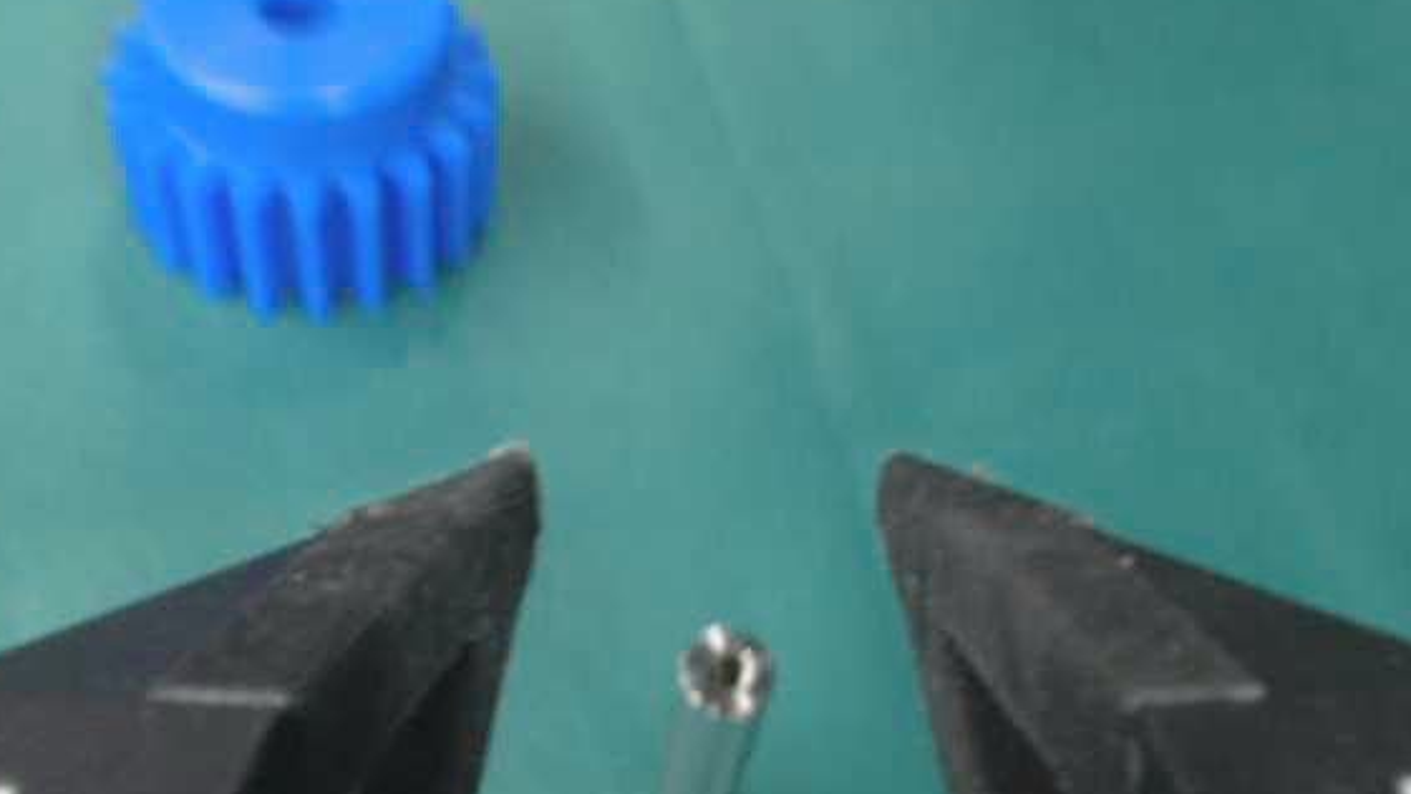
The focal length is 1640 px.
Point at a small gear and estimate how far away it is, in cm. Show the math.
Location: (303, 81)
Edges: (109, 114), (495, 114)
Span in the image = 495 - 109 = 386 px
True span ~ 6.3 cm
Distance = focal length * true span / span in the image = 1640 * 6.3 / 386 = 26.8 cm
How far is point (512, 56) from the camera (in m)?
0.336
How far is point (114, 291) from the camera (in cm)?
28.8
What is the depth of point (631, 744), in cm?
24.7
